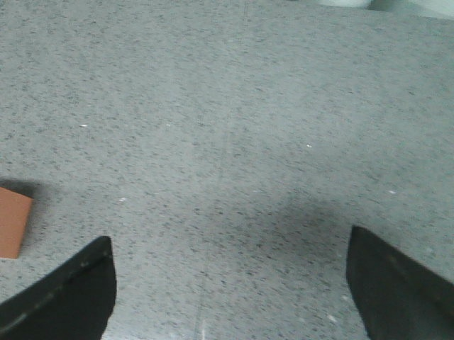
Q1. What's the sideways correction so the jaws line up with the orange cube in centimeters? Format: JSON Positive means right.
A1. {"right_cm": -20.0}

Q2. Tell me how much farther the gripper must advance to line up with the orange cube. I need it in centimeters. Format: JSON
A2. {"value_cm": 18.7}

